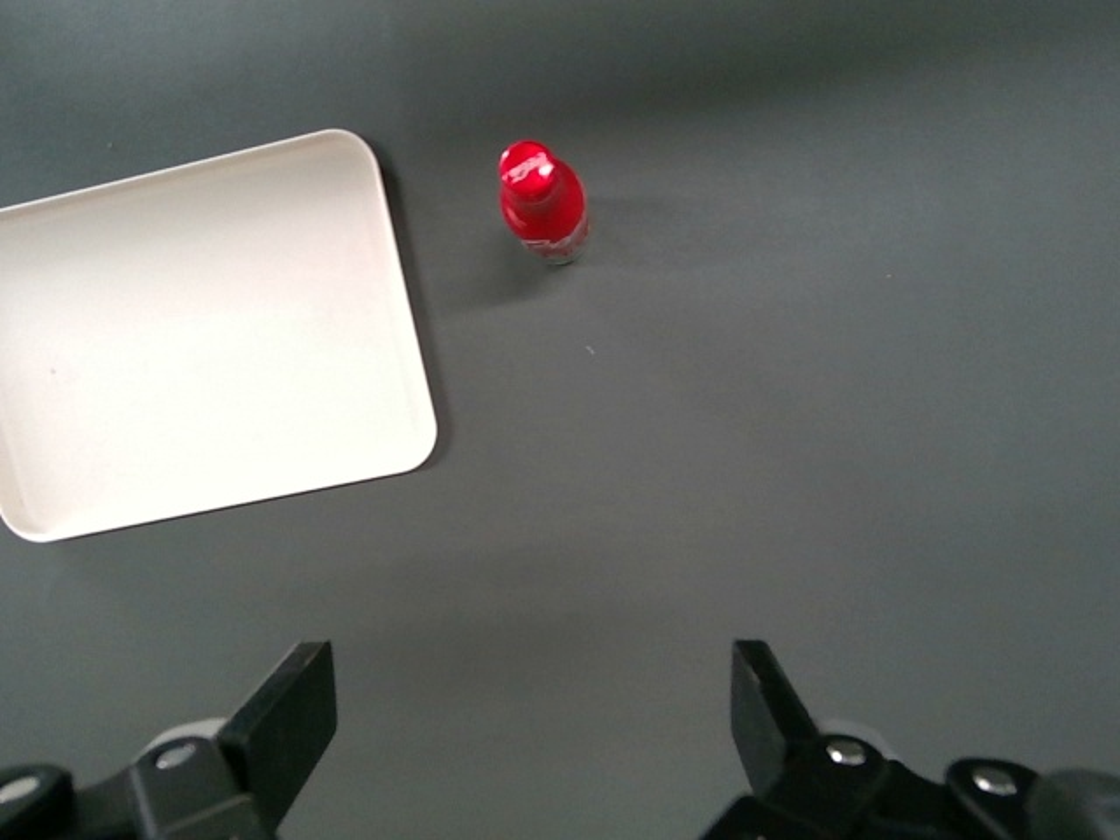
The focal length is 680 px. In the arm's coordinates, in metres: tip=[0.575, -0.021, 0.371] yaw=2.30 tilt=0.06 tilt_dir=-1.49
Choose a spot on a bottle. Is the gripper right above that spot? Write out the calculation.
Bottle: pixel (543, 200)
Where the gripper would land: (581, 444)
Error right in the image ≈ -0.013 m
Error up in the image ≈ 0.151 m
Image right, in the arm's axes = (cos(yaw), sin(yaw)) = (cos(2.30), sin(2.30)) = (-0.666, 0.746)
Image up, in the arm's axes = (-sin(yaw), cos(yaw)) = (-0.746, -0.666)
Move = error right * image right + error up * image up = -0.013 * (-0.666, 0.746) + 0.151 * (-0.746, -0.666) = (-0.104, -0.110) m
New position = tip + move = (0.575, -0.021) + (-0.104, -0.110) = (0.471, -0.131) m
Distance to move = sqrt((-0.104)^2 + (-0.110)^2) = 0.151 m
Lined up (within 0.02 m)? 0.151 >= 0.02, so no
